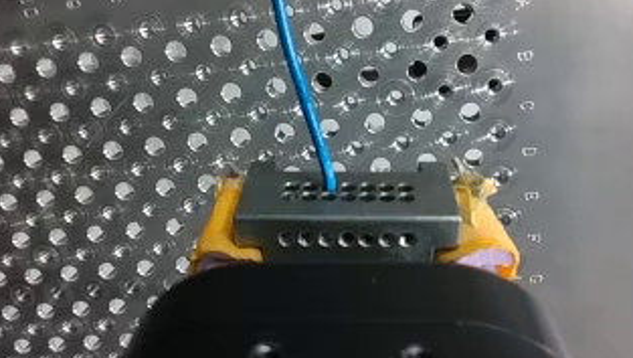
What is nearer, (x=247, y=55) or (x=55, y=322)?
(x=247, y=55)

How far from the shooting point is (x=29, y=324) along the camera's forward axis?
1.071ft

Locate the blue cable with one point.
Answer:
[292, 45]

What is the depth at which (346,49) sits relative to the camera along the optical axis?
0.249 m

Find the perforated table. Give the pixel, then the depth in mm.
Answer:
[71,116], 279 mm

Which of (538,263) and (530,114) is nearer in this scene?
(530,114)

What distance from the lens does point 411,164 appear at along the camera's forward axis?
0.862 ft

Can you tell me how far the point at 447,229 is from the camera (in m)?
0.115

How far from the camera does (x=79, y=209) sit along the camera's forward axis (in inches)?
11.66

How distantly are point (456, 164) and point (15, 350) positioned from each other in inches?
9.93

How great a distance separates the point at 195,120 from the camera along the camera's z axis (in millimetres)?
271

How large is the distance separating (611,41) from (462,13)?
5.9cm

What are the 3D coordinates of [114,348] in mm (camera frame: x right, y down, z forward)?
(-104, 88, 322)

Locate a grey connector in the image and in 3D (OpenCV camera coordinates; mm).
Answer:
[344, 203], at (6, 5, 120)

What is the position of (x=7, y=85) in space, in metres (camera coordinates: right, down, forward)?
(-0.138, -0.042, 0.279)

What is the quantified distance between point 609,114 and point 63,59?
0.762 ft

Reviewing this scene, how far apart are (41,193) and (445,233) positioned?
0.240m

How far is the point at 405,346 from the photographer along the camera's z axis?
2.92 inches

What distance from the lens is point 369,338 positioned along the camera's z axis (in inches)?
2.98

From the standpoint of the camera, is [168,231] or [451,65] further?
[168,231]
